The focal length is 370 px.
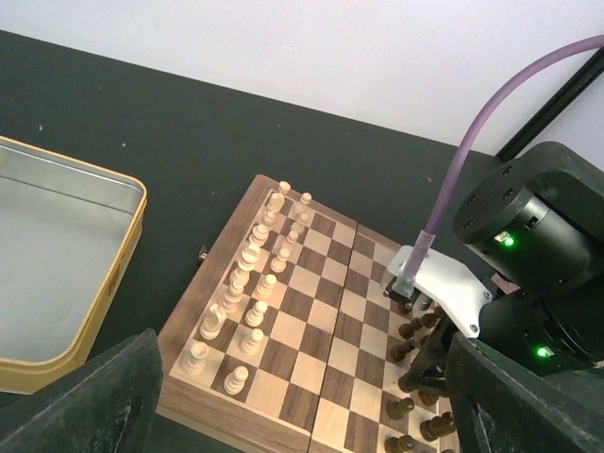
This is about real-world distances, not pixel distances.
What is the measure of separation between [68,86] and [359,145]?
45.0 centimetres

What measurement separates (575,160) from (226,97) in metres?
0.524

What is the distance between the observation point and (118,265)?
304 millimetres

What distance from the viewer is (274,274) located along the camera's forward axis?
37.9cm

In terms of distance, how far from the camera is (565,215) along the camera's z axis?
185 mm

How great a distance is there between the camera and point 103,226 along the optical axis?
0.361 meters

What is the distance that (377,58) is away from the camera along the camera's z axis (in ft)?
2.224

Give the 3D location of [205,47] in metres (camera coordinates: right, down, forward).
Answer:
(-0.161, -0.297, 0.601)

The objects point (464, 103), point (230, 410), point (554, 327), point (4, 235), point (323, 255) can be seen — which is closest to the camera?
point (554, 327)

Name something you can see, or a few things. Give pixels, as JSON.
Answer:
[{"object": "purple cable", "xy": [454, 170]}]

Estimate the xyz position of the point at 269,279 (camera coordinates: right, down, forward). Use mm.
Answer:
(-32, 47, 342)

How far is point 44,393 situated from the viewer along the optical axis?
0.063 meters

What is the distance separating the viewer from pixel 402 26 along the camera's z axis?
2.096ft

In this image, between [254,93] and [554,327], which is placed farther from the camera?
[254,93]

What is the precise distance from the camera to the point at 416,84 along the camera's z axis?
0.739 meters

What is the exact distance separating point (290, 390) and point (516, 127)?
2.886ft

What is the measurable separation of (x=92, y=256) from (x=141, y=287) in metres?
0.052
